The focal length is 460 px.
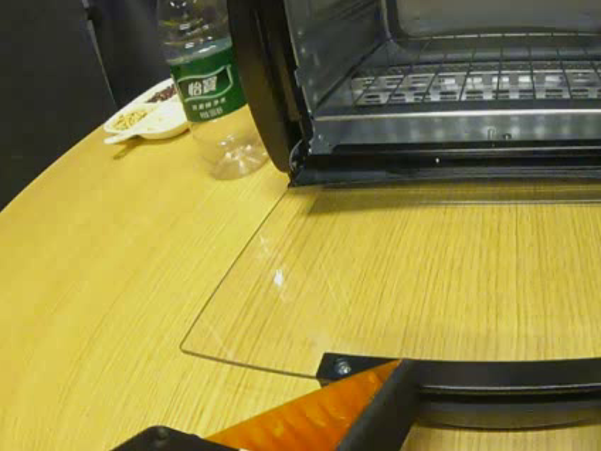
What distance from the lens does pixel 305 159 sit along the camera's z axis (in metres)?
0.30

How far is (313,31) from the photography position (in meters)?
0.28

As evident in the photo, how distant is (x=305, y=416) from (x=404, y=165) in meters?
0.20

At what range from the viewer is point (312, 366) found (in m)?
0.20

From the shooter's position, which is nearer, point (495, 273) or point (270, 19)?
point (495, 273)

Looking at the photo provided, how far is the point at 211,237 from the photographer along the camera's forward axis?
31.4 centimetres

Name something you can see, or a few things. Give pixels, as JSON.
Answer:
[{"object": "open oven", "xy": [505, 40]}]

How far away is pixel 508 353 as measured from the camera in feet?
0.55

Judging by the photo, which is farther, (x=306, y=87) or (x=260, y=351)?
(x=306, y=87)

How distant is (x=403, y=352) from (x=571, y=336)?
0.239 ft

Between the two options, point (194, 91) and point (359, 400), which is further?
point (194, 91)

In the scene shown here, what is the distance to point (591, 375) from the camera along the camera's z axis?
0.385 ft

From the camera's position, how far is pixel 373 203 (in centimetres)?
28.1

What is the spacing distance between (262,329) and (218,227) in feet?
0.37

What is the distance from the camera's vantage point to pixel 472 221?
9.31 inches

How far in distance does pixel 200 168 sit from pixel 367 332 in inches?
10.20

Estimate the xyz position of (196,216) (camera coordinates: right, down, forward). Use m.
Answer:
(-0.082, -0.006, 0.344)

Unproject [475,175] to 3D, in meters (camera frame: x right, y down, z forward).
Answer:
(0.100, -0.033, 0.245)
